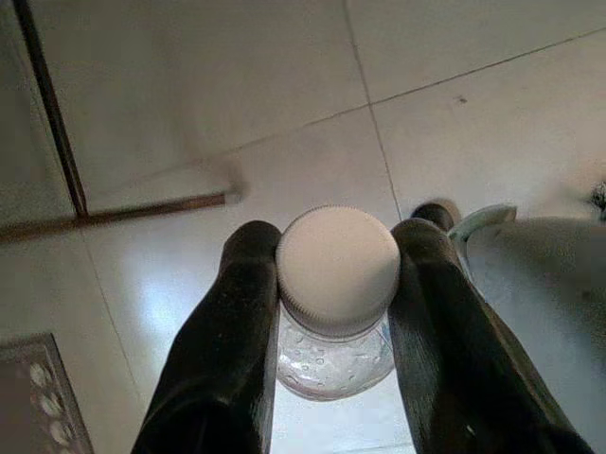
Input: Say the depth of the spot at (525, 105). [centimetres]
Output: 58.0 centimetres.
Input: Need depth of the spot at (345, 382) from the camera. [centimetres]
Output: 11.7 centimetres.
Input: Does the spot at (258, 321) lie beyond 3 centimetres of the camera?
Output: Yes.
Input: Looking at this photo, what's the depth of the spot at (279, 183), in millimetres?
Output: 667 millimetres.
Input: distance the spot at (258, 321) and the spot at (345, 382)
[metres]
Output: 0.065 metres.
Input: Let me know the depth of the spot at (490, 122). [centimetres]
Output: 59.2 centimetres.
